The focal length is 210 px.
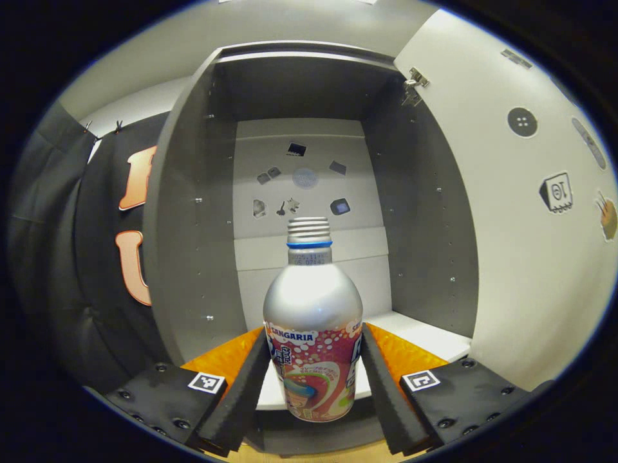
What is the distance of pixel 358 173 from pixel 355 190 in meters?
0.06

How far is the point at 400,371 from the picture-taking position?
69 millimetres

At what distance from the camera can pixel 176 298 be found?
156 mm

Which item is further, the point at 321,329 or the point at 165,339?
the point at 165,339

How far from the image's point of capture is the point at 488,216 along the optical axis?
183 millimetres

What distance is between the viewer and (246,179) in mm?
478

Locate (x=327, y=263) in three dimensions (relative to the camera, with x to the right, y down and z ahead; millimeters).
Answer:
(10, 21, 116)

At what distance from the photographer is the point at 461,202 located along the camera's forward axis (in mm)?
236

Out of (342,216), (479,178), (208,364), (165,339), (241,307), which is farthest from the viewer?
(342,216)

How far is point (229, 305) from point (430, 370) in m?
0.34

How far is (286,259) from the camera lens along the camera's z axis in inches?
17.49

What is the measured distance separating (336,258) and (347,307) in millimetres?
358

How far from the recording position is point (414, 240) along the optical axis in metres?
0.37

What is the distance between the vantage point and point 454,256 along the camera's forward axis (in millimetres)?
262

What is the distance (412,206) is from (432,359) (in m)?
0.35

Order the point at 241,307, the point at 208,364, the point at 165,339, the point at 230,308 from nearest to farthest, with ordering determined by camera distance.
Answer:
the point at 208,364, the point at 165,339, the point at 230,308, the point at 241,307

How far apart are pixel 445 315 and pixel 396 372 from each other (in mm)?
291

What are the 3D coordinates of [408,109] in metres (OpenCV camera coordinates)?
(0.191, -0.274, 0.306)

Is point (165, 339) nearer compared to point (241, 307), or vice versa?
point (165, 339)

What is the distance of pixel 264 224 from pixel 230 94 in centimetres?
36.2

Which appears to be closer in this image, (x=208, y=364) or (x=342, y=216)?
(x=208, y=364)

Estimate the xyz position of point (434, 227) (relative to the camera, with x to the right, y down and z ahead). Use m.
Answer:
(0.213, -0.009, 0.307)

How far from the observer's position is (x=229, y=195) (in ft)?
1.40
